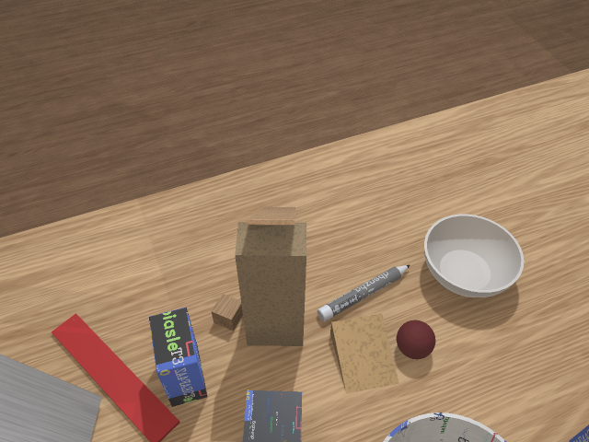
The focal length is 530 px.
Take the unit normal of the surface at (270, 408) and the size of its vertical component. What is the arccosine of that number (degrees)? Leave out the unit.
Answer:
0
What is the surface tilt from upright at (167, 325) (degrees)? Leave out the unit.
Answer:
90
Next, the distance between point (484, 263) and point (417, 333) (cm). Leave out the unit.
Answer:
15.7
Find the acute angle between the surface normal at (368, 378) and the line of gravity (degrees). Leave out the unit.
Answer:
19
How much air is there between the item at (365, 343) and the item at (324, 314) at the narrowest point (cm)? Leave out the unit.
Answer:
1.2
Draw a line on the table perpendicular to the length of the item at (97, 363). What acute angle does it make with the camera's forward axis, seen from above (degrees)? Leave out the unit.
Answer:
42
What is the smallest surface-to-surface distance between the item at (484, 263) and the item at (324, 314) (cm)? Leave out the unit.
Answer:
2.1
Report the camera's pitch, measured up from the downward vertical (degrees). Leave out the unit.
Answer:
40
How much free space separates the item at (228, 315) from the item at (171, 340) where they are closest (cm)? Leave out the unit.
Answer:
3.1
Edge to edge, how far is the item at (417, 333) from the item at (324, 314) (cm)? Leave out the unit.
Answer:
5.5
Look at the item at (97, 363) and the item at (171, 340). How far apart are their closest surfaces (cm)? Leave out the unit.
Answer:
0.4
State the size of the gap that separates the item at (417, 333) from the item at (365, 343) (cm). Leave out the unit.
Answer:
0.8
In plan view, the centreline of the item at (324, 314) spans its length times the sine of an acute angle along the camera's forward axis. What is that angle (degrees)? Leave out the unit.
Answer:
32
